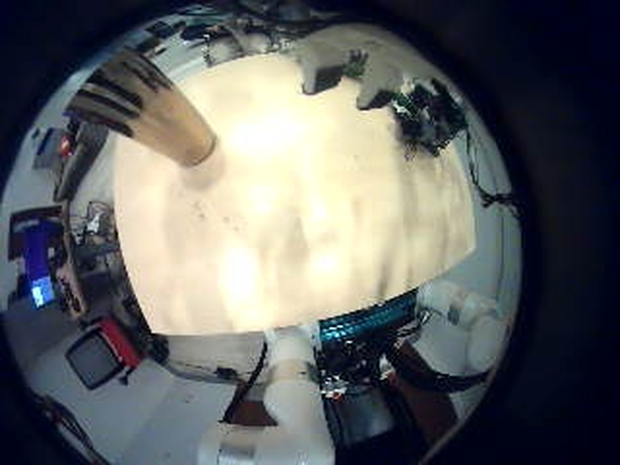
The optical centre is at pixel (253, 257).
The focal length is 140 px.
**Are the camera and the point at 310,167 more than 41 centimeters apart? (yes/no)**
No.

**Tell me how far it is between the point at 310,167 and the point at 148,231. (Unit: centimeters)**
38.9 centimeters.

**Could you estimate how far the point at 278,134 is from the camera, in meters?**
0.225 meters.

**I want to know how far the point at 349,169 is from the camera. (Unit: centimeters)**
21.8 centimeters.

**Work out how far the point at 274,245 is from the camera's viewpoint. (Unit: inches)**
10.6 inches.

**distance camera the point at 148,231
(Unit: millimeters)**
304 millimeters.

